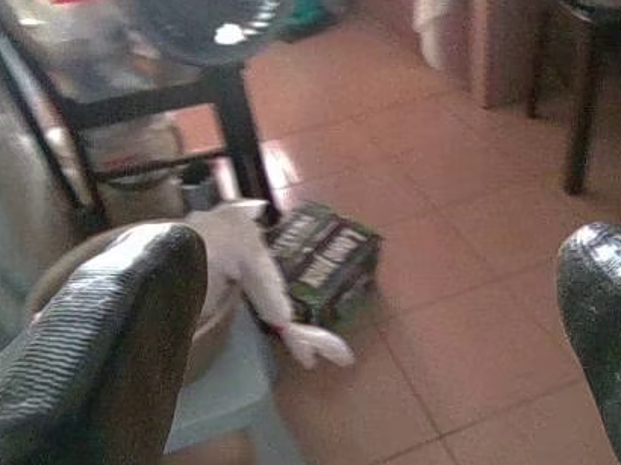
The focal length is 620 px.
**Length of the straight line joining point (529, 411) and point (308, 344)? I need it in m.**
The distance from point (529, 411) to point (308, 344) is 0.383 m.

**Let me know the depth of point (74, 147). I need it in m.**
The camera sees point (74, 147) at a depth of 1.250 m.

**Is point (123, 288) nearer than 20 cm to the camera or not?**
yes

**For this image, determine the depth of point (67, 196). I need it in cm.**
Point (67, 196) has a depth from the camera of 124.0 cm.

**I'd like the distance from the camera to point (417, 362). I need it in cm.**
Point (417, 362) lies at roughly 108.4 cm from the camera.

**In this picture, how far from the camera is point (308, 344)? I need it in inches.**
Point (308, 344) lies at roughly 34.9 in from the camera.

